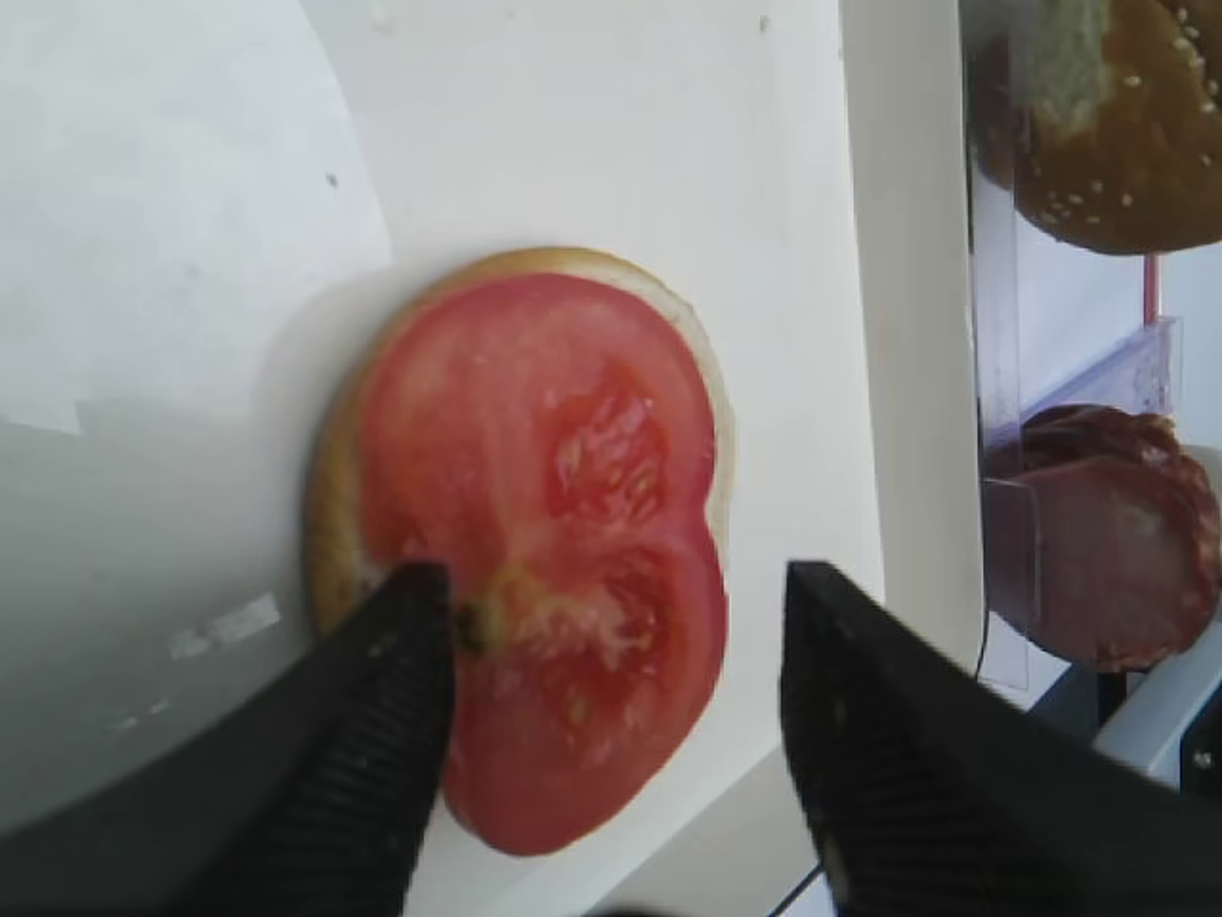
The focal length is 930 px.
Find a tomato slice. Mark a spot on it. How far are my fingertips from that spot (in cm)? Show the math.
Where the fingertips would meet: at (621, 629), depth ~ 12.1 cm
Tomato slice: at (545, 545), depth ~ 14.0 cm
Ahead = object depth - fingertip depth = 14.0 - 12.1 = 1.9 cm
Right of the fingertips ~ -1.1 cm
Down from the fingertips ~ -0.8 cm
Straight-line distance = sqrt(ahead**2 + right**2 + down**2) = sqrt(1.9**2 + (-1.1)**2 + (-0.8)**2) = 2.3 cm
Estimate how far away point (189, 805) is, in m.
0.066
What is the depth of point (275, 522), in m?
0.138
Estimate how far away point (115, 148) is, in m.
0.119
